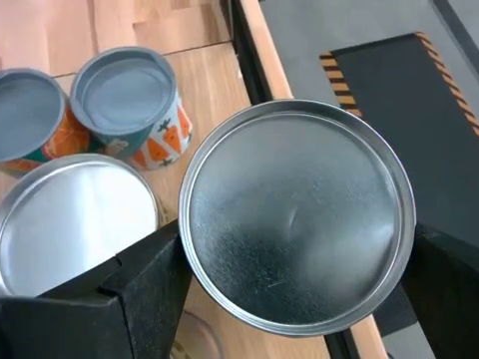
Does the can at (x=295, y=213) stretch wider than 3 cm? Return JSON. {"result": true}
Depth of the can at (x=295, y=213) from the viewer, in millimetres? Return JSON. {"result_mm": 90}
